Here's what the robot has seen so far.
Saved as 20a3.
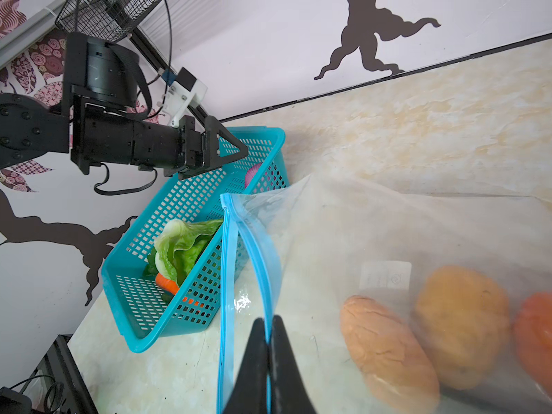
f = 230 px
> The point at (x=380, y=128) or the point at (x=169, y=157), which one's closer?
Closer: the point at (x=169, y=157)
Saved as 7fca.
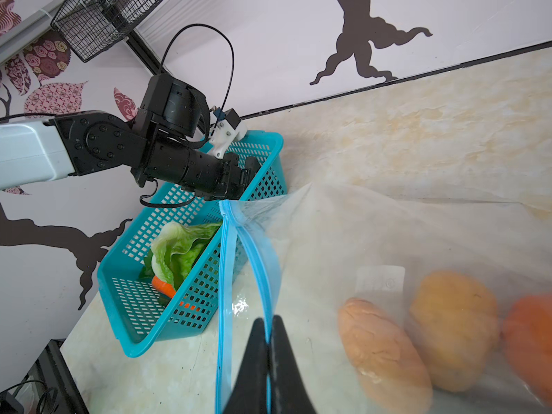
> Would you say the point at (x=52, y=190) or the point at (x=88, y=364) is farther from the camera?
It would be the point at (x=52, y=190).
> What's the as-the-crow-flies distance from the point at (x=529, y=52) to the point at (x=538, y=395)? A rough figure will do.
Close to 44 centimeters.
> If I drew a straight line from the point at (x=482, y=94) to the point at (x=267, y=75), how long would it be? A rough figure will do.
My estimate is 46 centimeters.
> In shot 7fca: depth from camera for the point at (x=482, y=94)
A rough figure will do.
It's 36 centimeters away.
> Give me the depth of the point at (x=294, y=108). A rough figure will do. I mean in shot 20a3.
About 59 centimeters.
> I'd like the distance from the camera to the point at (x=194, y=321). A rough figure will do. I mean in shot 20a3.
It's 34 centimeters away.
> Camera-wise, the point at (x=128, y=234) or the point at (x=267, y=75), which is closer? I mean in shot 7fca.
The point at (x=128, y=234) is closest.
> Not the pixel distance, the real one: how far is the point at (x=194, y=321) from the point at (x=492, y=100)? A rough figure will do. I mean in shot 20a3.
My estimate is 51 centimeters.
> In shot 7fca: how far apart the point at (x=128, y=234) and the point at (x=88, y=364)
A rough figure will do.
Roughly 26 centimeters in a straight line.
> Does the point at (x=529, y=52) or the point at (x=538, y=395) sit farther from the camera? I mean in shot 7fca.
Probably the point at (x=529, y=52).
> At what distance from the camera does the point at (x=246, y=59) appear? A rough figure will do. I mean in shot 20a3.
Estimated at 61 centimeters.
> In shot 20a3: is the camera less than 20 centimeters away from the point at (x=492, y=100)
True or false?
false
